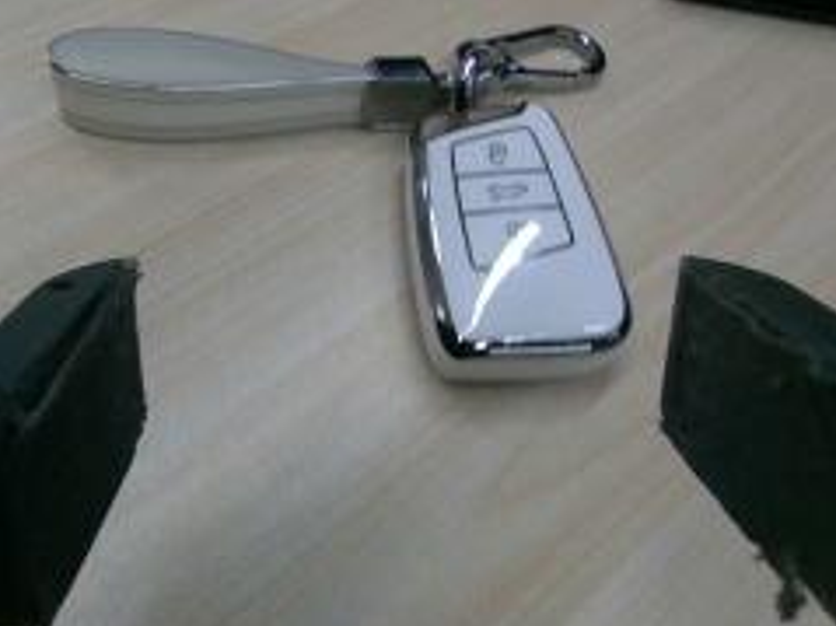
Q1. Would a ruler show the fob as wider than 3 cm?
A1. Yes.

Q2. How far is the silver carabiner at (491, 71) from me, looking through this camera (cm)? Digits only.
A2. 19.6

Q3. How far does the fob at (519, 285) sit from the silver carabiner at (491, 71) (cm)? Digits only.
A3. 7.2

